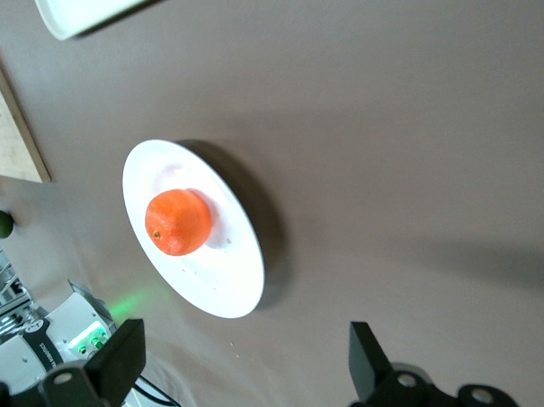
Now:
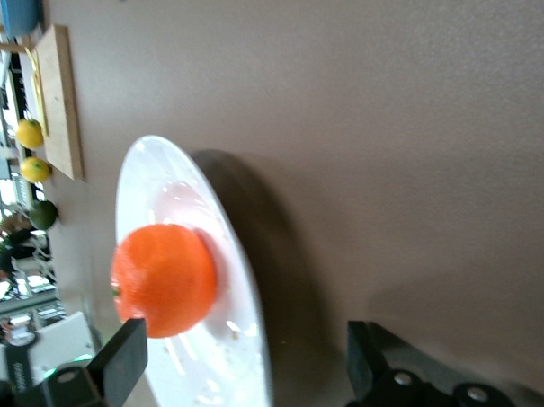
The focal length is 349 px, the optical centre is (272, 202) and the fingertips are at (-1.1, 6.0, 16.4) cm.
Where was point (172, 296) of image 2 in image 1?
[190, 227]
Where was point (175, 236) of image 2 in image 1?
[182, 195]
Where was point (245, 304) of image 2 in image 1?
[232, 220]
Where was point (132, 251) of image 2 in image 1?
[159, 208]
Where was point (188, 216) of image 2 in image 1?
[181, 182]
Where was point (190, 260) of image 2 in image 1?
[194, 205]
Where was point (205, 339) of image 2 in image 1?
[209, 251]
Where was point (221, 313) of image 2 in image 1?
[217, 231]
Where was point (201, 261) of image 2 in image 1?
[199, 205]
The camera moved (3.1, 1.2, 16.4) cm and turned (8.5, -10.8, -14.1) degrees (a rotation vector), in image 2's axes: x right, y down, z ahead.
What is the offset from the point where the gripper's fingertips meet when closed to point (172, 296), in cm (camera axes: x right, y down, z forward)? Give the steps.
Same point in image 1: (190, 227)
Lens distortion: small
With the camera's turn undone = (190, 227) rotated by (-8.5, 10.8, 14.1) degrees = (246, 265)
Disparity in x = 246 - 172 = 74 px
Pixels from centre = 246 - 272 = -26 px
Depth = (focal length * move right - pixels from centre * move ahead) / disparity = (349 * 3.1 - (-26) * 16.4) / 74 = (1081.9 - (-426.4)) / 74 = 1508.3 / 74 = 20.4 cm
Right of the camera = (x - centre x) * depth / focal length = (172 - 272) * 20.4 / 349 = -5.8 cm
Down from the camera = (y - centre y) * depth / focal length = (296 - 202) * 20.4 / 349 = 5.5 cm
From the fingertips = (right, down, depth) - fingertips = (-5.8, 5.5, 20.4) - (-1.1, 6.0, 16.4) = (-4.7, -0.5, 4.0) cm
Between the fingers? no
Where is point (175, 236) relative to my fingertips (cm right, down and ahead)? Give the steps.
Same point in image 1: (182, 195)
Lens distortion: small
With the camera's turn undone = (182, 195) rotated by (-8.5, 10.8, 14.1) degrees = (247, 233)
Disparity in x = 247 - 175 = 72 px
Pixels from centre = 247 - 272 = -25 px
Depth = (focal length * move right - pixels from centre * move ahead) / disparity = (349 * 3.1 - (-25) * 16.4) / 72 = (1081.9 - (-410)) / 72 = 1491.9 / 72 = 20.7 cm
Right of the camera = (x - centre x) * depth / focal length = (175 - 272) * 20.7 / 349 = -5.8 cm
Down from the camera = (y - centre y) * depth / focal length = (236 - 202) * 20.7 / 349 = 2.0 cm
From the fingertips = (right, down, depth) - fingertips = (-5.8, 2.0, 20.7) - (-1.1, 6.0, 16.4) = (-4.7, -4.0, 4.3) cm
Between the fingers? no
